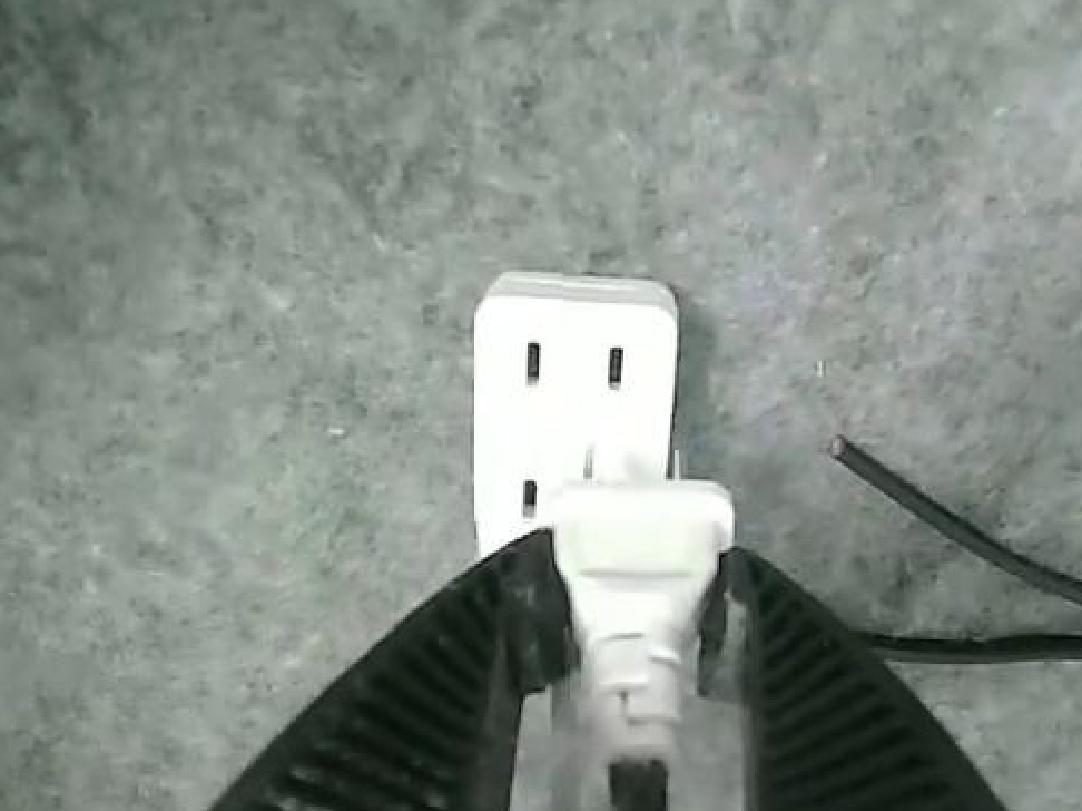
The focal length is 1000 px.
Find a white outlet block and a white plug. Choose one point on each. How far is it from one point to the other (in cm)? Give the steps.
White outlet block: at (575, 357), depth ≈ 14.4 cm
White plug: at (642, 515), depth ≈ 12.7 cm
Gap across the image ≈ 2.3 cm
Depth gap = 14.4 - 12.7 = 1.7 cm
Distance = √(gap across the image² + depth gap²) = √(2.3² + 1.7²) = 2.9 cm
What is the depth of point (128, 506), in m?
0.18
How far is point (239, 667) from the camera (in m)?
0.19
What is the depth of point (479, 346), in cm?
14.3
